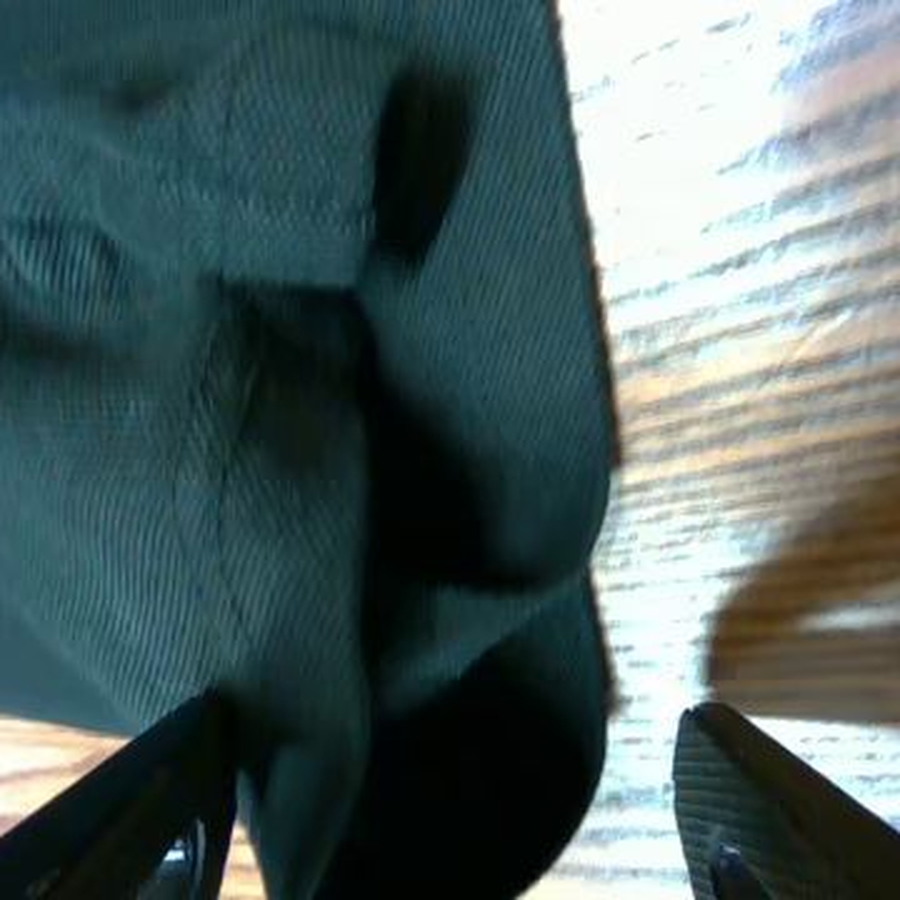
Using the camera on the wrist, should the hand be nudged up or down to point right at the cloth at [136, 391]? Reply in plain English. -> Up in the wrist-cam view.
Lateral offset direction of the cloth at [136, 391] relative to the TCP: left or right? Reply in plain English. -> Left, that's it.
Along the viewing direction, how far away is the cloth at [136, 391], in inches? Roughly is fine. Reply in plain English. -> Close to 4 in.
